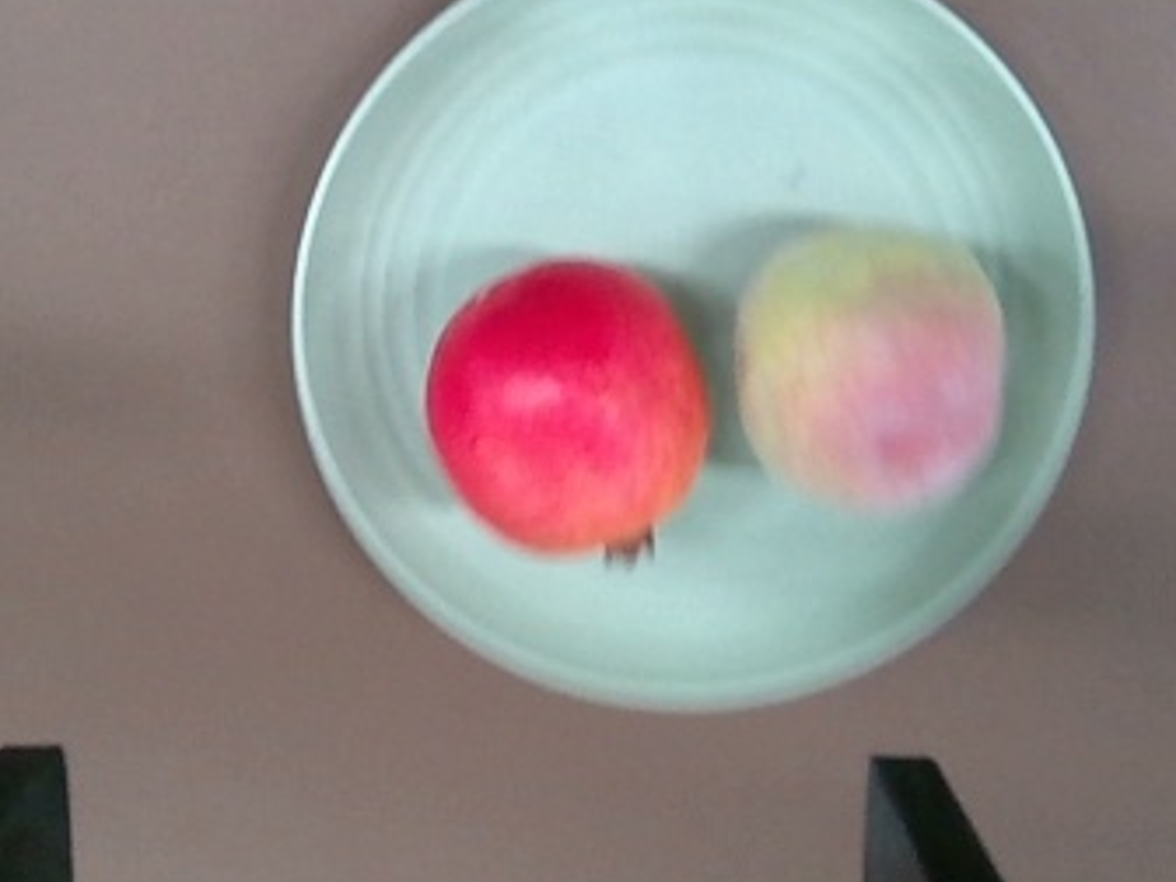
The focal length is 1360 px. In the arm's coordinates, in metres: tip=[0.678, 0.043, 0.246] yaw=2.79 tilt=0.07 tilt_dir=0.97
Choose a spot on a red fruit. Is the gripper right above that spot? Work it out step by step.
Red fruit: pixel (565, 372)
Spot straight below the gripper: (529, 409)
Error right in the image ≈ 0.008 m
Error up in the image ≈ 0.009 m
Image right, in the arm's axes = (cos(yaw), sin(yaw)) = (cos(2.79), sin(2.79)) = (-0.939, 0.344)
Image up, in the arm's axes = (-sin(yaw), cos(yaw)) = (-0.344, -0.939)
Move = error right · image right + error up · image up = 0.008 · (-0.939, 0.344) + 0.009 · (-0.344, -0.939) = (-0.011, -0.006) m
Target = tip + move = (0.678, 0.043) + (-0.011, -0.006) = (0.667, 0.037) m
Distance to move = √((-0.011)² + (-0.006)²) = 0.013 m
Lined up (within 0.02 m)? 0.013 < 0.02, so yes
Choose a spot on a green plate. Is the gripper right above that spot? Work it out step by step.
Green plate: pixel (656, 96)
Spot straight below the gripper: (529, 409)
Error right in the image ≈ 0.035 m
Error up in the image ≈ 0.073 m
Image right, in the arm's axes = (cos(yaw), sin(yaw)) = (cos(2.79), sin(2.79)) = (-0.939, 0.344)
Image up, in the arm's axes = (-sin(yaw), cos(yaw)) = (-0.344, -0.939)
Move = error right · image right + error up · image up = 0.035 · (-0.939, 0.344) + 0.073 · (-0.344, -0.939) = (-0.058, -0.057) m
Target = tip + move = (0.678, 0.043) + (-0.058, -0.057) = (0.620, -0.014) m
Distance to move = √((-0.058)² + (-0.057)²) = 0.081 m
Lined up (within 0.02 m)? 0.081 ≥ 0.02, so no
